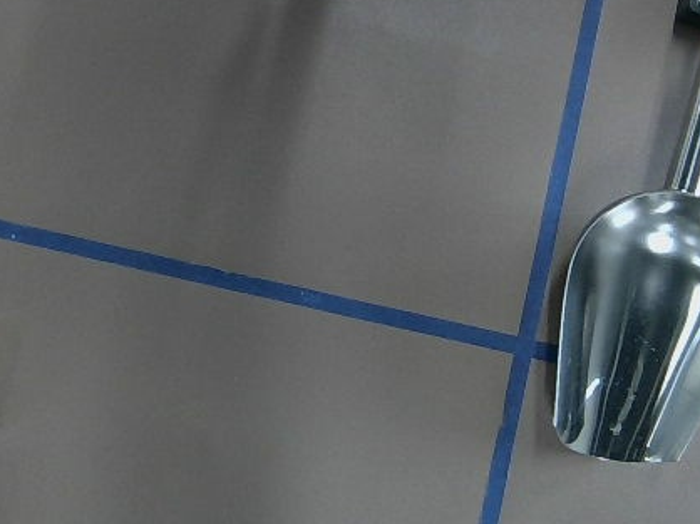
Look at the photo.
Relative to the camera, the spot at column 586, row 414 sits at a depth of 42 centimeters.
distance from the spot at column 360, row 310 to the spot at column 586, row 414 is roughly 13 centimeters
The picture puts the spot at column 180, row 169 at a depth of 43 centimeters.
The straight-line distance between the spot at column 350, row 369 and the spot at column 180, row 169 is 15 centimeters.
From the spot at column 327, row 436 to the spot at column 514, row 206 it is 17 centimeters.
The spot at column 327, row 436 lies at roughly 43 centimeters from the camera.
By my estimate, the spot at column 360, row 310 is 43 centimeters from the camera.
